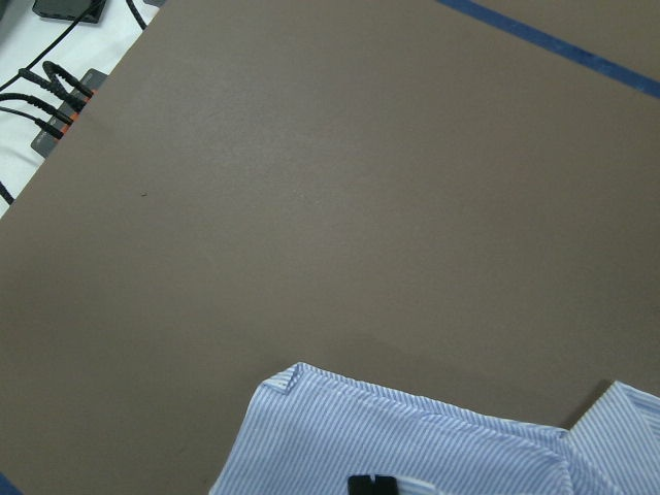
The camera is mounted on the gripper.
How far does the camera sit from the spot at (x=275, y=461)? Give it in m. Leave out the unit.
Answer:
0.247
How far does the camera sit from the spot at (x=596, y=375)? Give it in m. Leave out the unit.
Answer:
0.243
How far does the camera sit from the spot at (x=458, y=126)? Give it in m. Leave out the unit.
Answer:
0.286
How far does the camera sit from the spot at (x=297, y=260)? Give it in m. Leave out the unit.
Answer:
0.281
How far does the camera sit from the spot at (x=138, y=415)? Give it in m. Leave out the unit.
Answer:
0.272
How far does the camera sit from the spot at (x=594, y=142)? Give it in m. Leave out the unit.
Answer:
0.272
